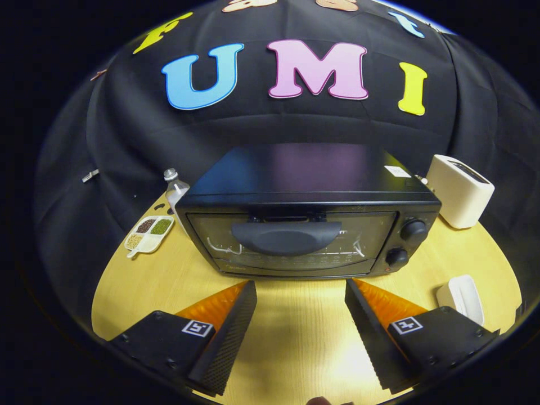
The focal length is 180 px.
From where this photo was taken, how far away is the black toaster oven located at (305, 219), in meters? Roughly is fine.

Looks like 0.16 m.

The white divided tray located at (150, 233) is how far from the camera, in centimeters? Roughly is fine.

Roughly 42 cm.

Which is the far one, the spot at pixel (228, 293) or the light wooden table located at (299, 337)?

The light wooden table located at (299, 337), it's more distant.

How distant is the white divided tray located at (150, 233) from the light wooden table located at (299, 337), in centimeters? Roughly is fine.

Around 45 cm, point to point.

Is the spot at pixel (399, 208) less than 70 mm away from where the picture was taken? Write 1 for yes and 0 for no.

0

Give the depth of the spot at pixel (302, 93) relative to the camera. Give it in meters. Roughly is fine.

The spot at pixel (302, 93) sits about 0.55 m away.

